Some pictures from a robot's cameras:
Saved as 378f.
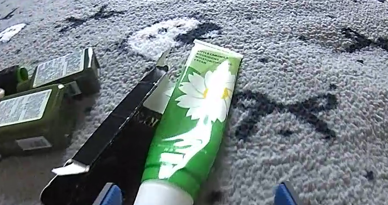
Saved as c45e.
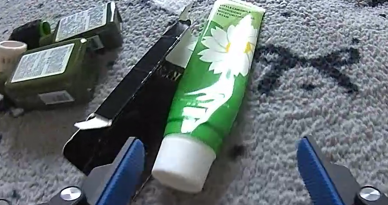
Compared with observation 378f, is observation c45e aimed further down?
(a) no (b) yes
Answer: (b)
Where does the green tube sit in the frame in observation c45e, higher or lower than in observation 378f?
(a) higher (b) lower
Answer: (a)
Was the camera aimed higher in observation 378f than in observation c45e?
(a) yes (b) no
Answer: (a)
